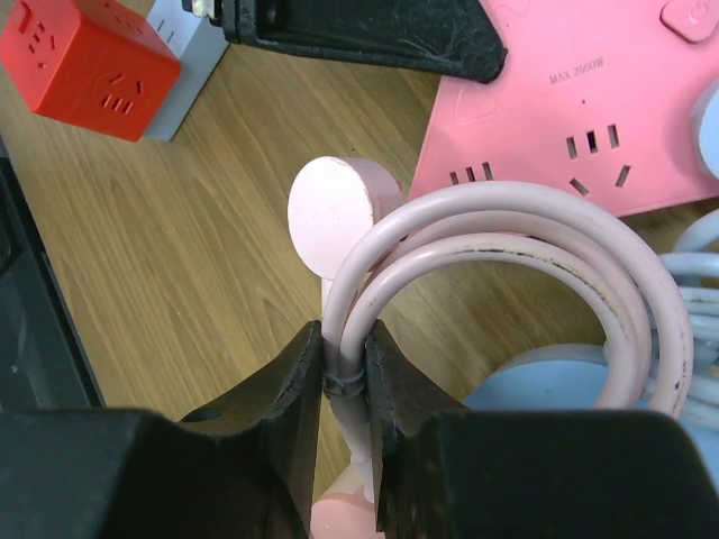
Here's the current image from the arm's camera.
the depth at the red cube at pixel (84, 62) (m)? 0.220 m
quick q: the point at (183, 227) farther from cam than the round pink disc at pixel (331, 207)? Yes
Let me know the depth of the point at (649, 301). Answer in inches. 4.4 in
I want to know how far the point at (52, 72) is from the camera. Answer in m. 0.216 m
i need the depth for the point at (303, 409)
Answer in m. 0.088 m
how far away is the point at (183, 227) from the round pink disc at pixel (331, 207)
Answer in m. 0.207 m
